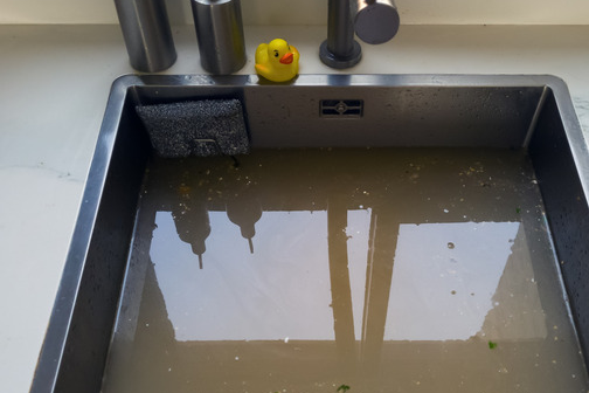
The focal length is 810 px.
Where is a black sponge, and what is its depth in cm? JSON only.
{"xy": [196, 128], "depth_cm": 99.3}
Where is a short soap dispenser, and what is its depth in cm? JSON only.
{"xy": [216, 13], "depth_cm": 93.1}
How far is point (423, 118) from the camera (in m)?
1.039
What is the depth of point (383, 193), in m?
1.005
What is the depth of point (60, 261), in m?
0.833
